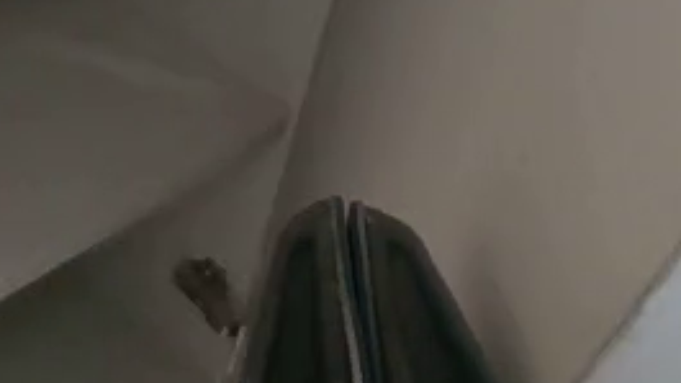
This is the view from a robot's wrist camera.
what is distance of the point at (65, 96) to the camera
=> Roughly 46.5 cm.
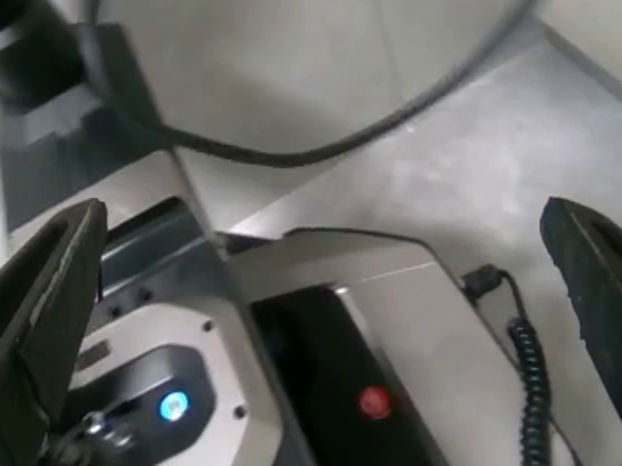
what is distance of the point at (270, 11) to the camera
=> Roughly 70.3 cm.
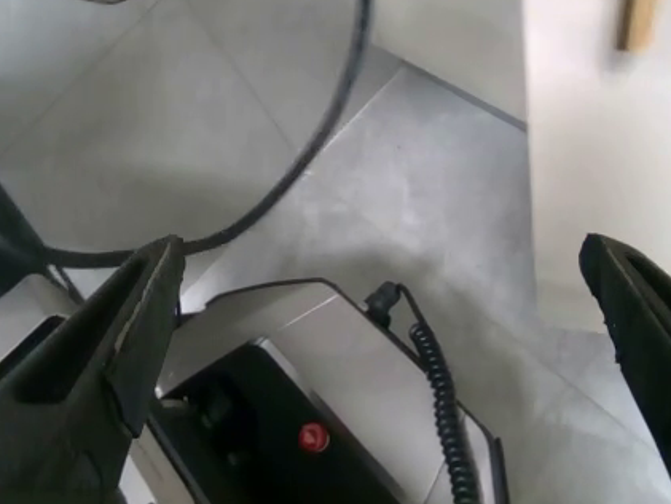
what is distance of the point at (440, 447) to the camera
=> Roughly 55.5 cm.
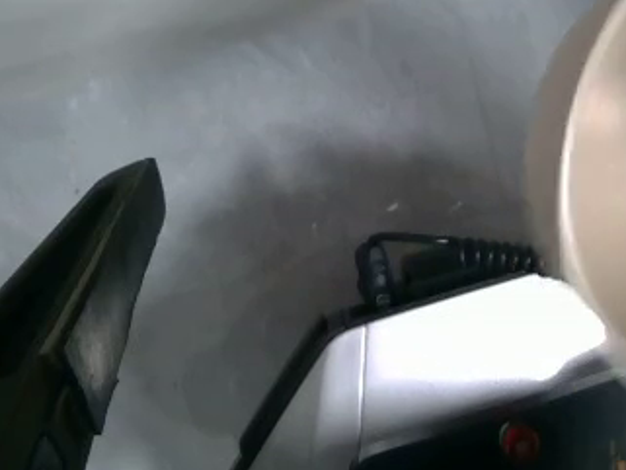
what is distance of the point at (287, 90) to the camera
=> Roughly 65.1 cm.
